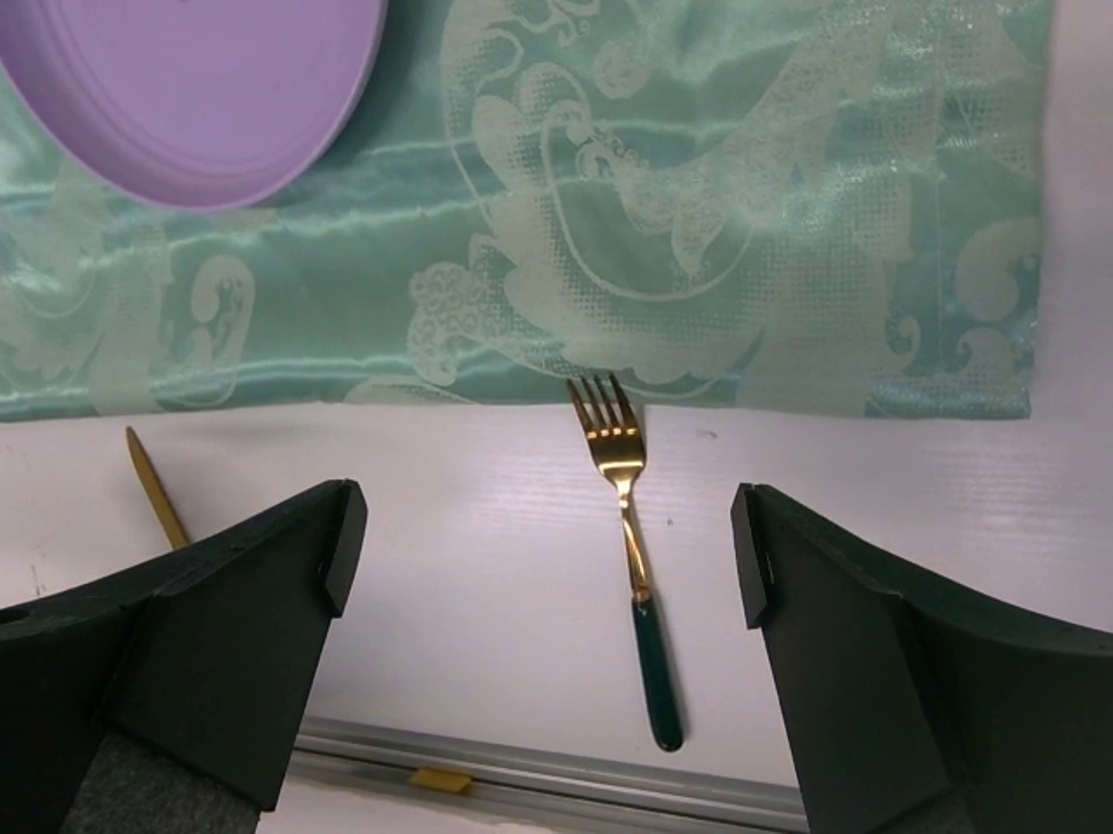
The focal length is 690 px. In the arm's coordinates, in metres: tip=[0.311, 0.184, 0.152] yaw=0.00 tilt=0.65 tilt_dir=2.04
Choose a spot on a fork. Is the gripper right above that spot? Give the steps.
Fork: pixel (613, 430)
Spot straight below the gripper: (663, 373)
Error right in the image ≈ -0.022 m
Error up in the image ≈ -0.029 m
Image right, in the arm's axes = (cos(yaw), sin(yaw)) = (cos(0.00), sin(0.00)) = (1.000, 0.000)
Image up, in the arm's axes = (-sin(yaw), cos(yaw)) = (0.000, 1.000)
Move = error right × image right + error up × image up = -0.022 × (1.000, 0.000) + (-0.029) × (0.000, 1.000) = (-0.022, -0.029) m
New position = tip + move = (0.311, 0.184) + (-0.022, -0.029) = (0.289, 0.155) m
Length of the move = √((-0.022)² + (-0.029)²) = 0.036 m
Lined up (within 0.02 m)? 0.036 ≥ 0.02, so no
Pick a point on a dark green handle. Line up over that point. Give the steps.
Dark green handle: pixel (647, 624)
Spot straight below the gripper: (663, 373)
Error right in the image ≈ -0.004 m
Error up in the image ≈ -0.120 m
Image right, in the arm's axes = (cos(yaw), sin(yaw)) = (cos(0.00), sin(0.00)) = (1.000, 0.000)
Image up, in the arm's axes = (-sin(yaw), cos(yaw)) = (0.000, 1.000)
Move = error right × image right + error up × image up = -0.004 × (1.000, 0.000) + (-0.120) × (0.000, 1.000) = (-0.004, -0.120) m
New position = tip + move = (0.311, 0.184) + (-0.004, -0.120) = (0.307, 0.064) m
Length of the move = √((-0.004)² + (-0.120)²) = 0.120 m
Already lined up (within 0.02 m)? 0.120 ≥ 0.02, so no
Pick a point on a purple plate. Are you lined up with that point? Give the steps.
Purple plate: pixel (199, 103)
Spot straight below the gripper: (663, 373)
Error right in the image ≈ -0.206 m
Error up in the image ≈ 0.103 m
Image right, in the arm's axes = (cos(yaw), sin(yaw)) = (cos(0.00), sin(0.00)) = (1.000, 0.000)
Image up, in the arm's axes = (-sin(yaw), cos(yaw)) = (0.000, 1.000)
Move = error right × image right + error up × image up = -0.206 × (1.000, 0.000) + 0.103 × (0.000, 1.000) = (-0.206, 0.103) m
New position = tip + move = (0.311, 0.184) + (-0.206, 0.103) = (0.105, 0.287) m
Length of the move = √((-0.206)² + 0.103²) = 0.230 m
Lined up (within 0.02 m)? 0.230 ≥ 0.02, so no
